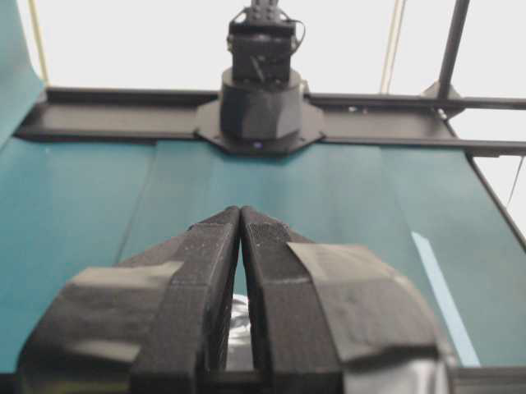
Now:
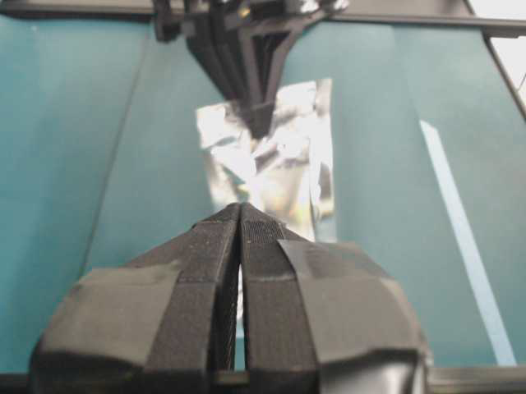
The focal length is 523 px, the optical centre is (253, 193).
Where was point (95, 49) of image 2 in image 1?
[104, 168]
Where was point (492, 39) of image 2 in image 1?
[475, 159]
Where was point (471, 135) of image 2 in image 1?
[461, 244]
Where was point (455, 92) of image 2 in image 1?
[443, 205]
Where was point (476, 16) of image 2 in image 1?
[458, 138]
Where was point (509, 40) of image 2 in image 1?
[491, 159]
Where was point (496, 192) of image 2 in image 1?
[490, 298]
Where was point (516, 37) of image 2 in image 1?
[497, 156]
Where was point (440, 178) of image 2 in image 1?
[435, 285]
